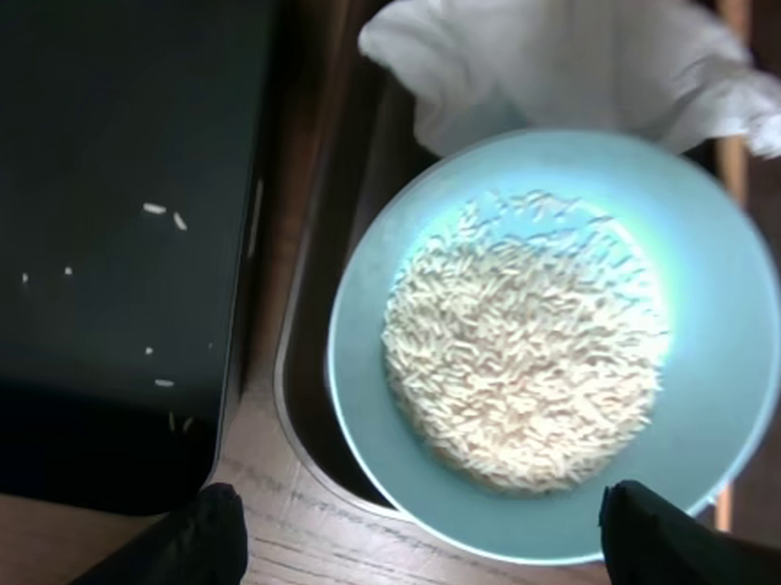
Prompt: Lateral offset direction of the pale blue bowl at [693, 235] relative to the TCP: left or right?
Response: right

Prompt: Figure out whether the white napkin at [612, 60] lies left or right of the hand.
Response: right

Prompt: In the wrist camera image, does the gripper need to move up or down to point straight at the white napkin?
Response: up

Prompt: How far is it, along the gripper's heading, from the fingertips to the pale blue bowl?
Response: 8.4 cm

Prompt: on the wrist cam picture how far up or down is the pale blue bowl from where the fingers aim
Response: up: 2.0 cm

